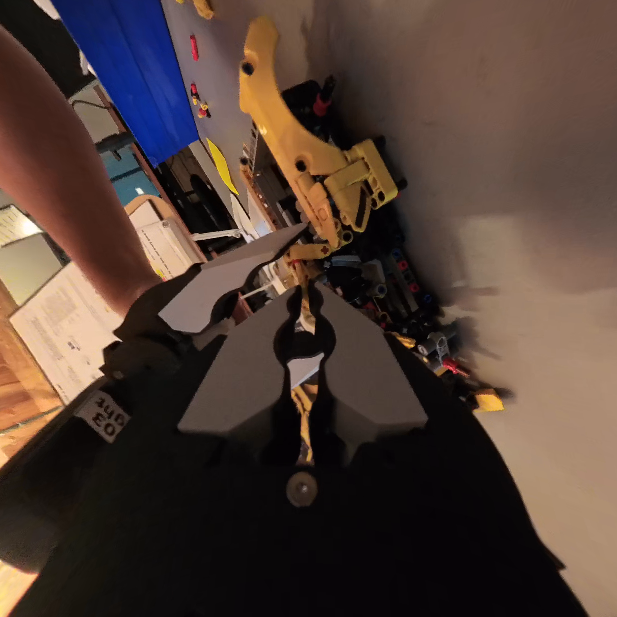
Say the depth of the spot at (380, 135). Maybe 13.1 centimetres.
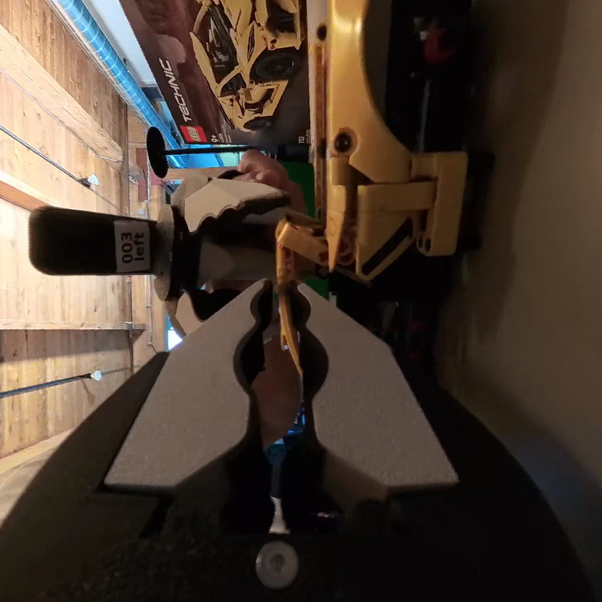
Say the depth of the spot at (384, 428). Maybe 7.4 centimetres.
